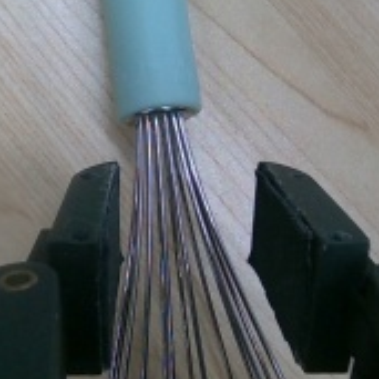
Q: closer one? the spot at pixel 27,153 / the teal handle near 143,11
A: I'd say the teal handle near 143,11.
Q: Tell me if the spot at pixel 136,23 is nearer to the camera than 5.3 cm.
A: no
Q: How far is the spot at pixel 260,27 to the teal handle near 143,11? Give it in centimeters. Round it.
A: Close to 5 cm.
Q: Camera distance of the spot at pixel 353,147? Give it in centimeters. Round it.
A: Around 15 cm.
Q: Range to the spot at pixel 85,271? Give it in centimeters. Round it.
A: Around 8 cm.
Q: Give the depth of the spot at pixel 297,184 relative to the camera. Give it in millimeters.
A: Roughly 96 mm from the viewpoint.
